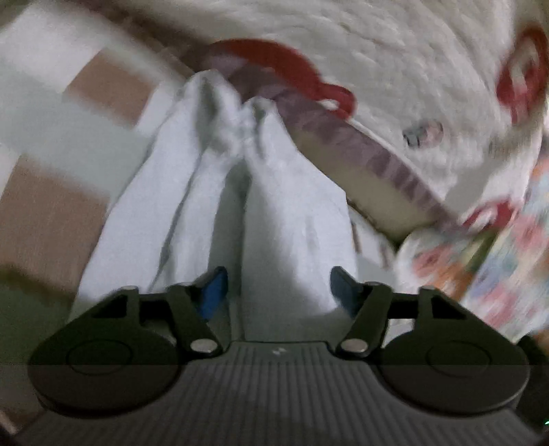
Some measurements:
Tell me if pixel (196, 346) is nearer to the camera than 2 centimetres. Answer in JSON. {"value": false}
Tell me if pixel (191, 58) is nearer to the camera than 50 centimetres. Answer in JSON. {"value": true}
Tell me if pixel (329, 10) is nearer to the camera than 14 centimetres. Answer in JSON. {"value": false}
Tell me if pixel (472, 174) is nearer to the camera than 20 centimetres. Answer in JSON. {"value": false}
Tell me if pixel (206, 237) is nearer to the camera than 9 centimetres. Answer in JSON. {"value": false}
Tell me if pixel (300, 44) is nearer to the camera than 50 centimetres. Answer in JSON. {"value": true}
